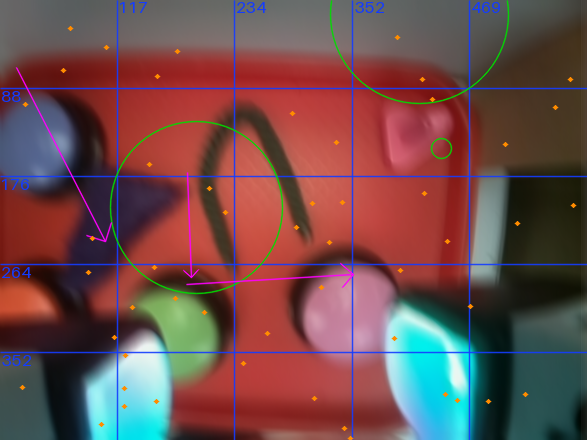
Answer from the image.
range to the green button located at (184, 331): 22 centimeters
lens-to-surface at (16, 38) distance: 19 centimeters
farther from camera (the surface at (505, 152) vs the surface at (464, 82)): The surface at (464, 82)
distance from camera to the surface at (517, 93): 19 centimeters
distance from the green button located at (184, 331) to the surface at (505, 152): 26 centimeters
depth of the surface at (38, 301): 22 centimeters
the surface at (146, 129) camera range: 24 centimeters
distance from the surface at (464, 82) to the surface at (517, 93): 6 centimeters
